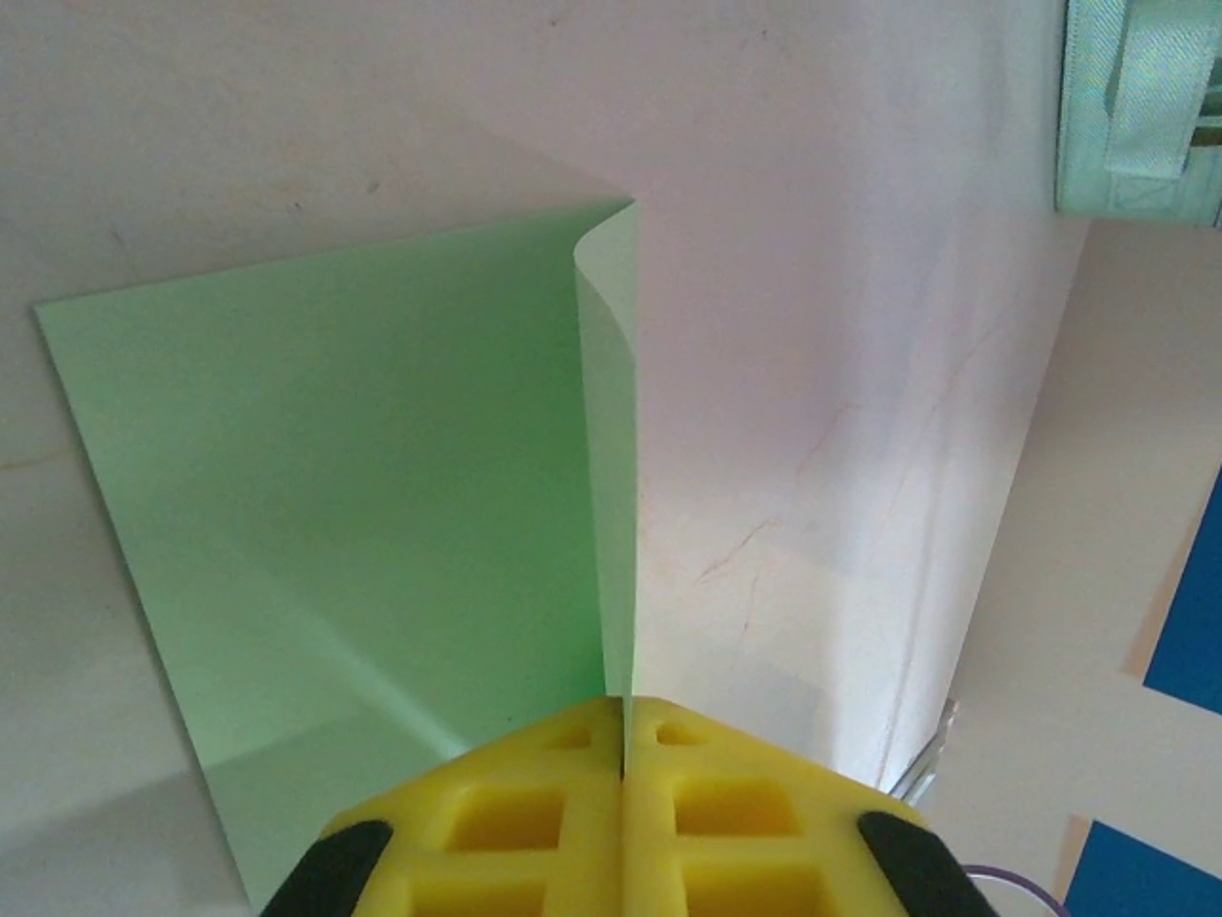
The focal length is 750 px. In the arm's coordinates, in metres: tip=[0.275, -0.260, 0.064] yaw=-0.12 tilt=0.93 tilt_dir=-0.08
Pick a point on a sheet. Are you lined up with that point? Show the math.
Sheet: at (363, 497)
Spot straight below the gripper: (385, 606)
Error right in the picture: about -0.001 m
Error up in the picture: about 0.020 m
Picture right, in the arm's axes = (cos(yaw), sin(yaw)) = (cos(-0.12), sin(-0.12)) = (0.993, -0.120)
Picture up, in the arm's axes = (-sin(yaw), cos(yaw)) = (0.120, 0.993)
Move = error right * picture right + error up * picture up = -0.001 * (0.993, -0.120) + 0.020 * (0.120, 0.993) = (0.001, 0.020) m
New position = tip + move = (0.275, -0.260) + (0.001, 0.020) = (0.276, -0.240) m
Distance to move = sqrt(0.001^2 + 0.020^2) = 0.02002 m
Lined up (within 0.02 m)? 0.02002 >= 0.02, so no
